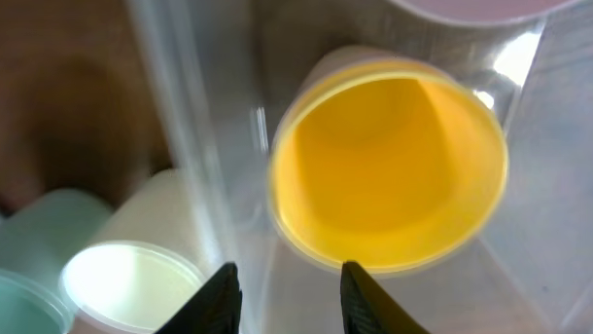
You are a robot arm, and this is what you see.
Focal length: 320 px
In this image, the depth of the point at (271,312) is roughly 12.4 inches.
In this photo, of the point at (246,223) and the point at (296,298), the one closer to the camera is the point at (246,223).
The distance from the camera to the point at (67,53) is 7.2 inches.
